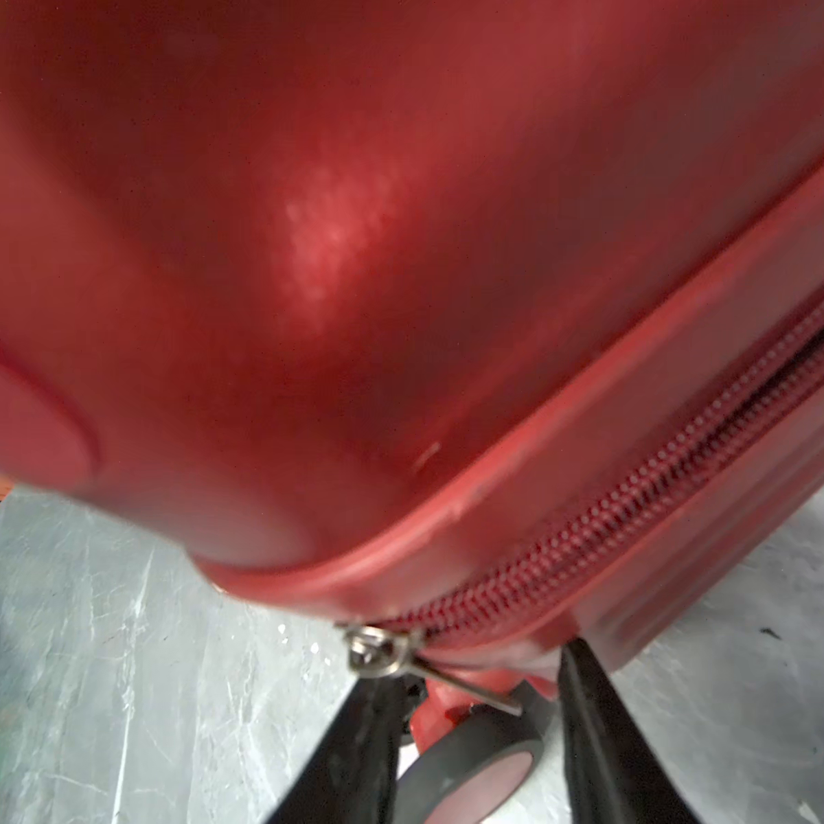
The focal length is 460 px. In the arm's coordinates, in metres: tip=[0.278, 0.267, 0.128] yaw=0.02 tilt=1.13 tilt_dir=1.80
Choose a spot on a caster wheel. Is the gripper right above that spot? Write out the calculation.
Caster wheel: pixel (464, 776)
Spot straight below the gripper: (594, 699)
Error right in the picture ≈ -0.033 m
Error up in the picture ≈ -0.021 m
Picture right, in the arm's axes = (cos(yaw), sin(yaw)) = (cos(0.02), sin(0.02)) = (1.000, 0.020)
Picture up, in the arm's axes = (-sin(yaw), cos(yaw)) = (-0.020, 1.000)
Move = error right × picture right + error up × picture up = -0.033 × (1.000, 0.020) + (-0.021) × (-0.020, 1.000) = (-0.033, -0.022) m
New position = tip + move = (0.278, 0.267) + (-0.033, -0.022) = (0.245, 0.245) m
Length of the move = √((-0.033)² + (-0.022)²) = 0.040 m
Lined up (within 0.02 m)? 0.040 ≥ 0.02, so no
